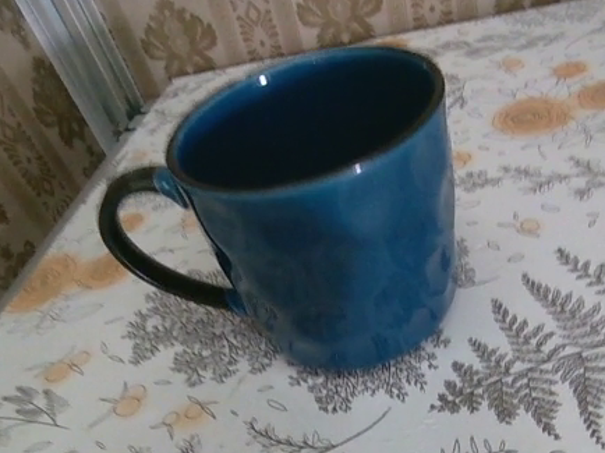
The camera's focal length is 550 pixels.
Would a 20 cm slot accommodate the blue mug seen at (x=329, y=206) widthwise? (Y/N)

Y

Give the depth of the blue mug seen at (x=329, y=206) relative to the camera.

About 14.1 cm

